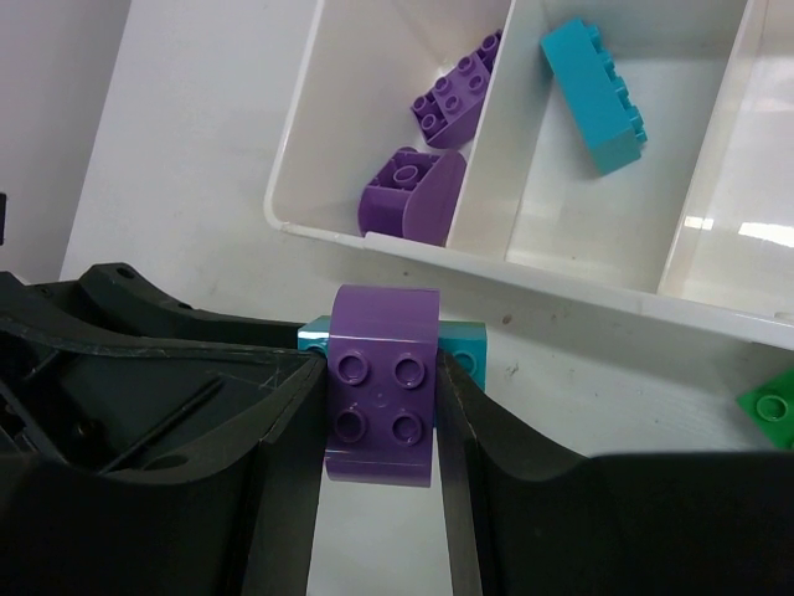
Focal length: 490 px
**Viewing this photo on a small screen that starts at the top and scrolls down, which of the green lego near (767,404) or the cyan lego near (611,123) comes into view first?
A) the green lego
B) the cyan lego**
B)

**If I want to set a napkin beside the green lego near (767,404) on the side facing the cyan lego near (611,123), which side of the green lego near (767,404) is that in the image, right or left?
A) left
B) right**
A)

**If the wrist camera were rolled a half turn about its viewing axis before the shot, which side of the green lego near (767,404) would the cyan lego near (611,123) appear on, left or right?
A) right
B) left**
A)

